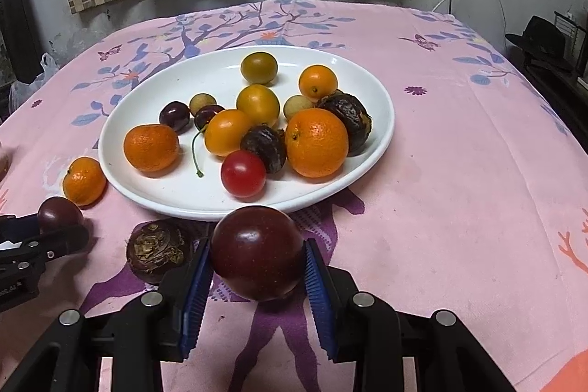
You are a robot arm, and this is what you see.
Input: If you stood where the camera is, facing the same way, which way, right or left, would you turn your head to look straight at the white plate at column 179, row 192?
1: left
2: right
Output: 1
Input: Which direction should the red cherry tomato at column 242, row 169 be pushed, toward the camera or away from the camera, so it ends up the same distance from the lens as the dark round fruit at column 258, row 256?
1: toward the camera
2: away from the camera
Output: 1
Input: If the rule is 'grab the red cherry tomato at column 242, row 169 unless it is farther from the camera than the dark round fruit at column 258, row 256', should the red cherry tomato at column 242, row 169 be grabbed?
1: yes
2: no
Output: 2
